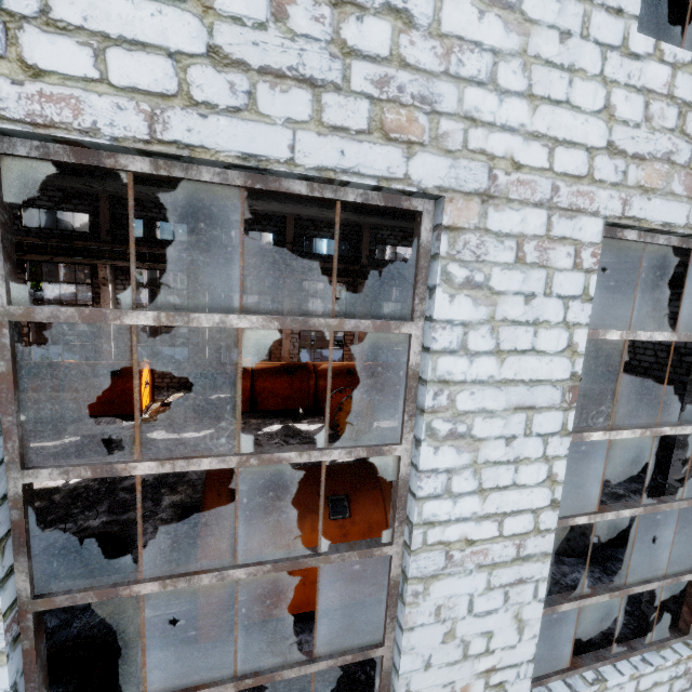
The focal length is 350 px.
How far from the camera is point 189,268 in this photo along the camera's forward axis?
17859 millimetres

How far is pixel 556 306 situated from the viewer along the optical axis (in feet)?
9.99

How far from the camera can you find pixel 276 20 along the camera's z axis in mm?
2129

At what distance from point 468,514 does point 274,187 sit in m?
3.17

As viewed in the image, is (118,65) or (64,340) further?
(64,340)

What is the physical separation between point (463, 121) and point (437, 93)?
27 cm

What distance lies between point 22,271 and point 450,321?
21958 millimetres

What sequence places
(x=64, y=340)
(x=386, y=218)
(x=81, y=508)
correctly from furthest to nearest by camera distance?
(x=64, y=340), (x=81, y=508), (x=386, y=218)

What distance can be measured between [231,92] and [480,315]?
7.70 ft

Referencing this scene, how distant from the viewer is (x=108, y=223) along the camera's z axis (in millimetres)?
17000

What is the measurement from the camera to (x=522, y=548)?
3396 mm

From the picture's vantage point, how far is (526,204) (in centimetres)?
280

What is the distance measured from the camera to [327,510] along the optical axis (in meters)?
6.27

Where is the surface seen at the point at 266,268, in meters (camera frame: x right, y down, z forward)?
(-4.34, -4.22, 18.88)

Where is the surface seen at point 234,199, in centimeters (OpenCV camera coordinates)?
(-98, -128, 302)

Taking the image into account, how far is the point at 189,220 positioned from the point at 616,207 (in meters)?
19.5

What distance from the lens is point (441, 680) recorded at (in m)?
3.38

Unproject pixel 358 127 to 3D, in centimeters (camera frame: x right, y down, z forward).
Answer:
(8, -149, 236)

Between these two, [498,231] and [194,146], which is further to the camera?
[498,231]

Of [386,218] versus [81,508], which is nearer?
[386,218]

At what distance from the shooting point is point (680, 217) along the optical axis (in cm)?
328

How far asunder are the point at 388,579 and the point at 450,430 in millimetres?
1564

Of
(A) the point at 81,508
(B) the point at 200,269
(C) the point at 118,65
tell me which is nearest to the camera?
(C) the point at 118,65
